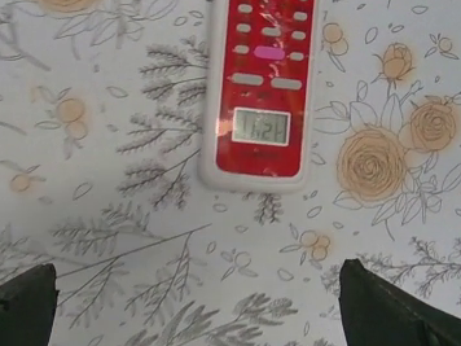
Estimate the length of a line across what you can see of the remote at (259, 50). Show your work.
Physical span ~ 5.0 cm
Edge pixels: (210, 46), (313, 56)
Apparent span = sqrt((313 - 210)**2 + (56 - 46)**2) = 103 px
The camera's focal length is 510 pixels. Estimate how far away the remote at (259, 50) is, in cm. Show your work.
Depth = focal length * physical span / apparent span = 510 * 5.0 / 103 = 24.8 cm
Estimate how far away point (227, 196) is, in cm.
26.0
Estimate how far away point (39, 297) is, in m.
0.133
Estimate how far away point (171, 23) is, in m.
0.250
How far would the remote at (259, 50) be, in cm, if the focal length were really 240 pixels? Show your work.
Depth = focal length * physical span / apparent span = 240 * 5.0 / 103 = 11.7 cm
